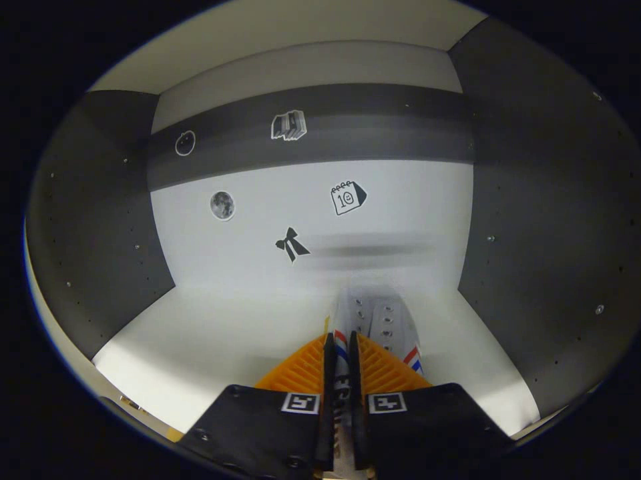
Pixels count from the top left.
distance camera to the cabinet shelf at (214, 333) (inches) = 8.6
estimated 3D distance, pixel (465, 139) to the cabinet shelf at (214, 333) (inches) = 16.1
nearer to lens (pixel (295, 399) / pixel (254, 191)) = pixel (295, 399)
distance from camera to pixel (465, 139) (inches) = 7.3
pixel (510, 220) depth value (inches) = 5.6
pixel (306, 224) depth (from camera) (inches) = 9.8
